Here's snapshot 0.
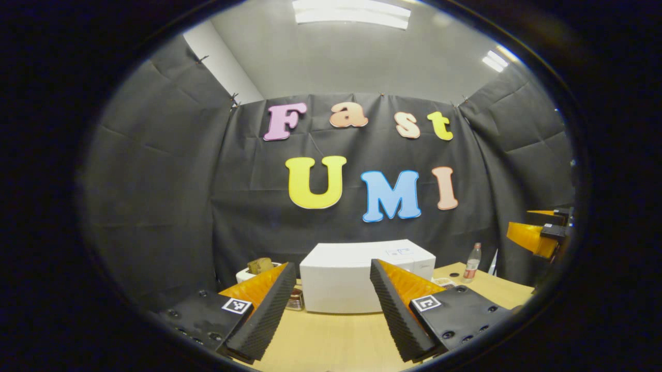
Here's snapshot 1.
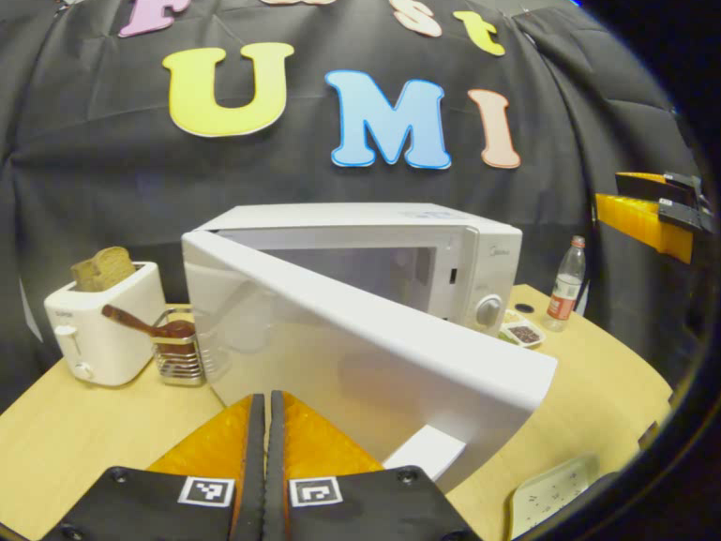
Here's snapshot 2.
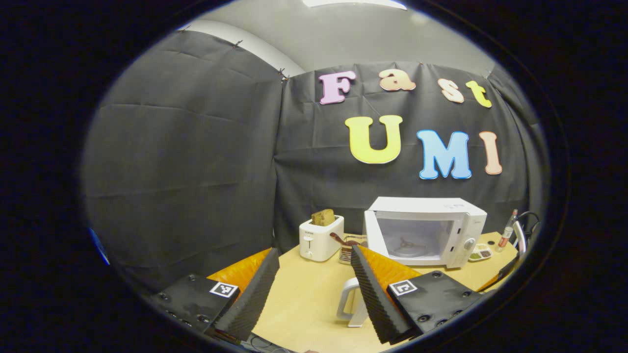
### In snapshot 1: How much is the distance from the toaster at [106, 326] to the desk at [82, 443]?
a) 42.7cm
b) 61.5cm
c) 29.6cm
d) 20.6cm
d)

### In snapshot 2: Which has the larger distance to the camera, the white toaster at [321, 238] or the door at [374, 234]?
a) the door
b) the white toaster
b)

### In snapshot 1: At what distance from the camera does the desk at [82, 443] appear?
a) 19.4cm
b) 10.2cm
a)

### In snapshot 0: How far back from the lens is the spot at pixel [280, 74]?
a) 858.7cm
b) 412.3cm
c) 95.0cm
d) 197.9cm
d)

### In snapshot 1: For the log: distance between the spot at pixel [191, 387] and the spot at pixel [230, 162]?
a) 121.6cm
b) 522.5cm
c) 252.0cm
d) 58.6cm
d)

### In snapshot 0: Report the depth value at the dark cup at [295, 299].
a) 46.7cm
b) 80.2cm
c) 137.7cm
a)

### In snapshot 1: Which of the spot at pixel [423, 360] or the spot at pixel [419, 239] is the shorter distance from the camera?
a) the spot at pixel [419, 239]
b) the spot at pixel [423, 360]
b)

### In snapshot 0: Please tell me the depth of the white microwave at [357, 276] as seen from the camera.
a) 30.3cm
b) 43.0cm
b)

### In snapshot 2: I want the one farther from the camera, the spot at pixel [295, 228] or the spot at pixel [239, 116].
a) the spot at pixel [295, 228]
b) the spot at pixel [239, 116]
a)

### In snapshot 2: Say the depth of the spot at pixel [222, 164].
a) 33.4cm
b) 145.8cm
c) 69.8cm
c)

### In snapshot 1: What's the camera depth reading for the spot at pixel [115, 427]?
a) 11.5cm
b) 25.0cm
b)

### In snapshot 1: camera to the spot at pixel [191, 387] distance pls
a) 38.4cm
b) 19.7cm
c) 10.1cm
a)

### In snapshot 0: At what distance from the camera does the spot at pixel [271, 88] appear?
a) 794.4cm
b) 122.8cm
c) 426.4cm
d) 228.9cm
d)

